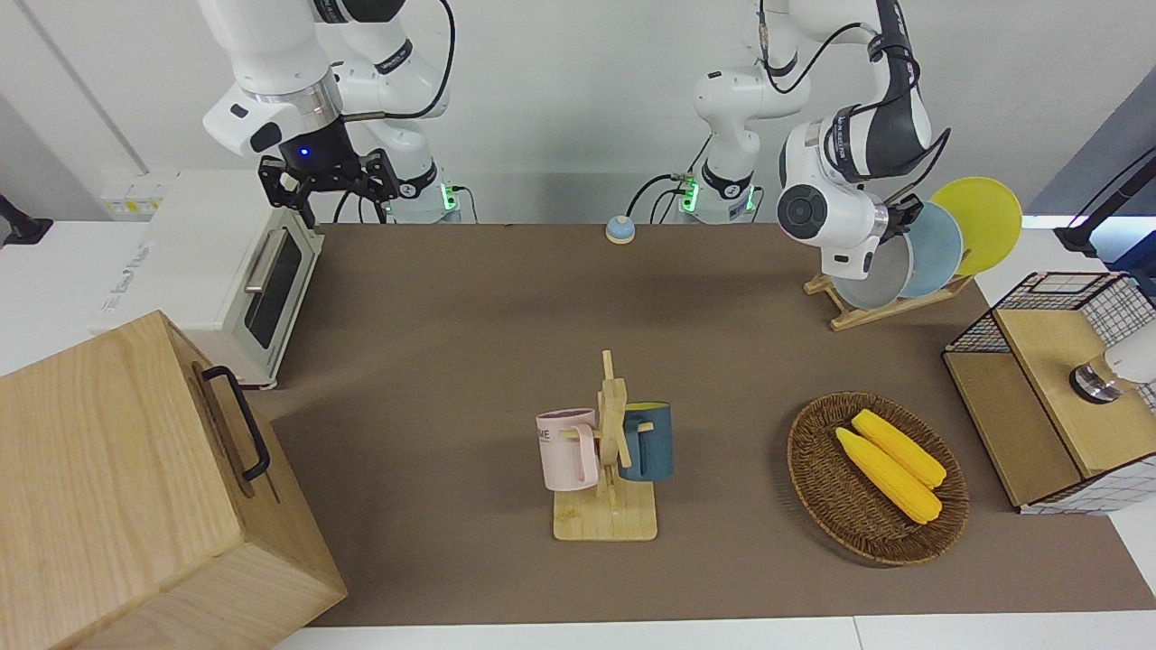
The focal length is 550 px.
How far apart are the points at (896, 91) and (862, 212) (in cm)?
15.3
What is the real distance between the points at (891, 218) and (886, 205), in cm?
2.2
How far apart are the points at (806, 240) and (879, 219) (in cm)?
13.8
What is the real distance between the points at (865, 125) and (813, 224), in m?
0.133
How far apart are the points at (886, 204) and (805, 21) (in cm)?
29.4
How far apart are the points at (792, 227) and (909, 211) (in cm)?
27.9
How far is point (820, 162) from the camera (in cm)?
74.1
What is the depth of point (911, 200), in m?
0.868
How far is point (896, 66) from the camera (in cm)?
68.9
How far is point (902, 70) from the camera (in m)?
0.687
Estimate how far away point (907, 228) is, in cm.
94.5
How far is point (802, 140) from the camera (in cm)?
75.6
